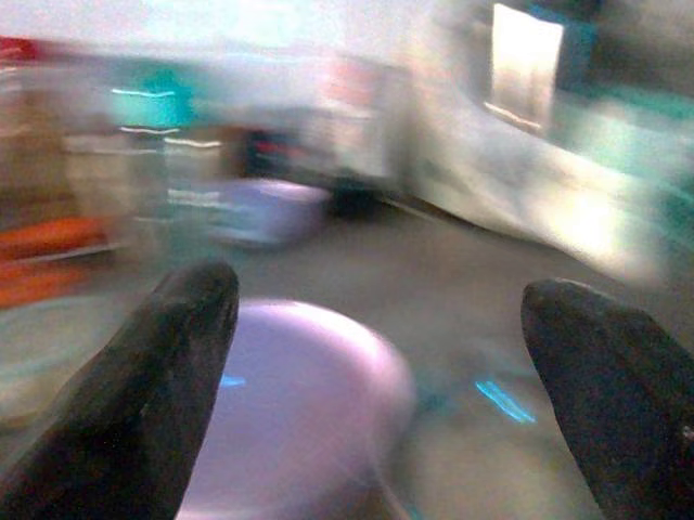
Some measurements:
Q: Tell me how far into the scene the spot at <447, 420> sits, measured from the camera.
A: About 10 inches.
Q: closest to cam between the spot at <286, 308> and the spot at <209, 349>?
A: That would be the spot at <209, 349>.
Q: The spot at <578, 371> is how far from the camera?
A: Roughly 3 inches.
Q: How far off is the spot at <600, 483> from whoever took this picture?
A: Maybe 3 inches.
